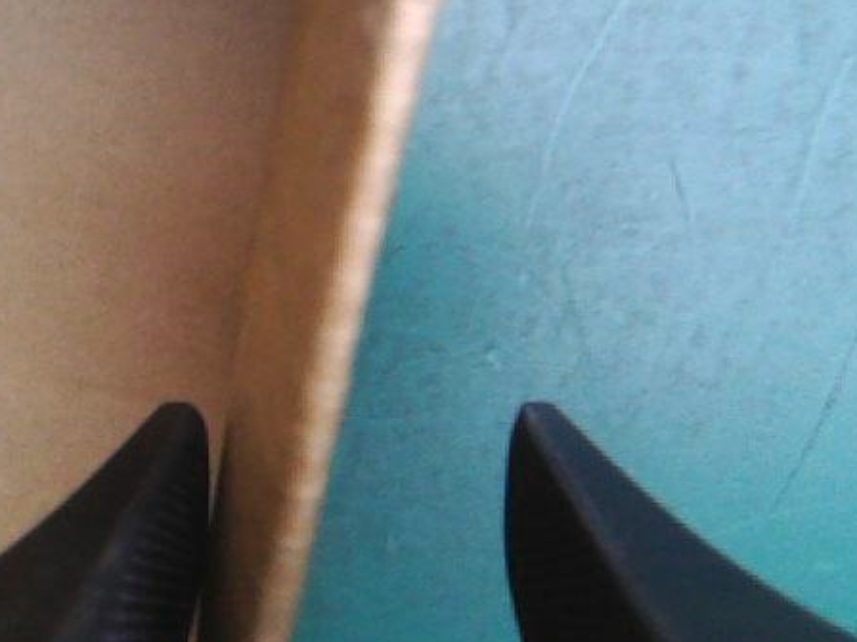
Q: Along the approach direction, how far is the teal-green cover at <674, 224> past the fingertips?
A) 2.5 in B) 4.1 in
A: A) 2.5 in
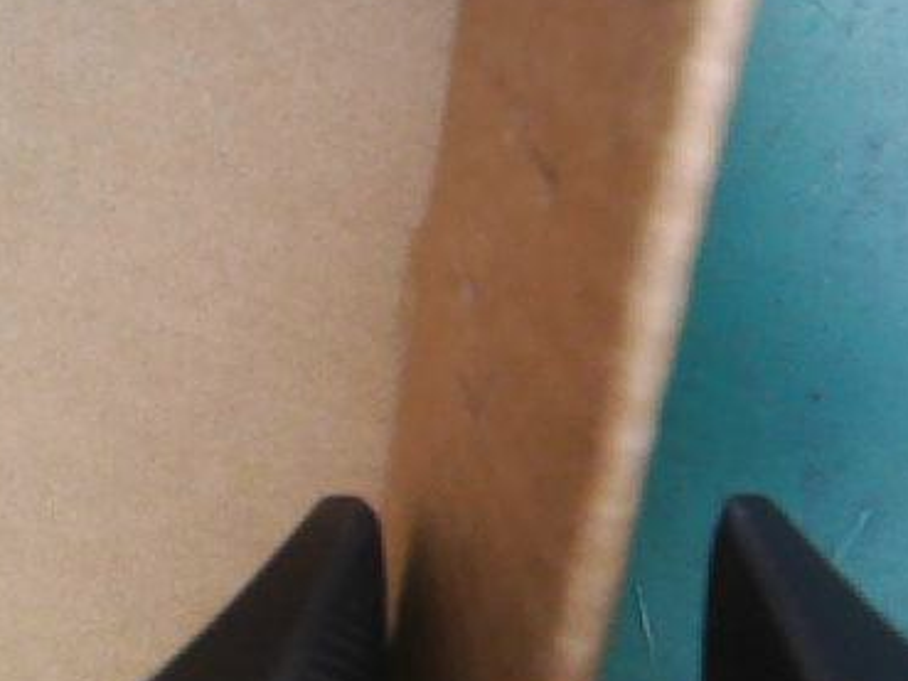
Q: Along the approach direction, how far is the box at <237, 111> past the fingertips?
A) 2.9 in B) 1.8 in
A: A) 2.9 in
